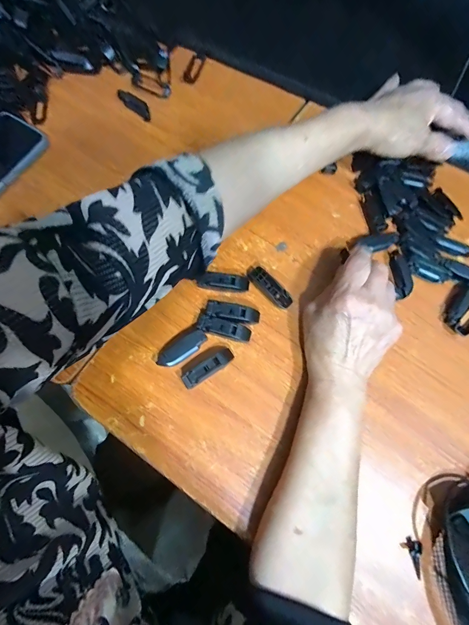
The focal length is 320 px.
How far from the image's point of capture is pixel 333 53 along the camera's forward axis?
0.57 metres

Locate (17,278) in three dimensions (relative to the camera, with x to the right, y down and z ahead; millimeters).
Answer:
(-110, -17, 160)

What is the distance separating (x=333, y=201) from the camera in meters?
0.38

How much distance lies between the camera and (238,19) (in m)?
0.49

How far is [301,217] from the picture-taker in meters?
0.38

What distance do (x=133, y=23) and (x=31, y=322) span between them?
1.648 ft

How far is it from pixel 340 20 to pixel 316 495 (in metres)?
0.71

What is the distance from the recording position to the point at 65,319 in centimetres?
17.5

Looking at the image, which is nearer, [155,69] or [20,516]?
[20,516]

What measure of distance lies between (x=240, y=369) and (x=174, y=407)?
7.6cm

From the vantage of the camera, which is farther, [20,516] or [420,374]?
[420,374]

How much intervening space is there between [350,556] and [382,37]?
77.4cm

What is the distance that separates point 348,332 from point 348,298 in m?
0.03

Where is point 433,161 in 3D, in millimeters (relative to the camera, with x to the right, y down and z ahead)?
(235, -179, 374)

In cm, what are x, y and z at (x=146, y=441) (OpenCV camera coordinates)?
(-8.6, 12.5, 30.6)

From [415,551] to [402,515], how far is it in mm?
27

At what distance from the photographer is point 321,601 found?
23.7cm

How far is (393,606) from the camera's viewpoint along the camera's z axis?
0.28 m

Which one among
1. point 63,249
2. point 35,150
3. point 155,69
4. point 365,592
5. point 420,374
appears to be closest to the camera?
point 63,249

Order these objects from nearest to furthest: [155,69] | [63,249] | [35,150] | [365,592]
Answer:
[63,249], [365,592], [35,150], [155,69]

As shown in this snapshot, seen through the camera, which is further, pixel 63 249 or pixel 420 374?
pixel 420 374

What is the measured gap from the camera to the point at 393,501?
0.999 feet

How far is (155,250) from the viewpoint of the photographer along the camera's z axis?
0.712 feet
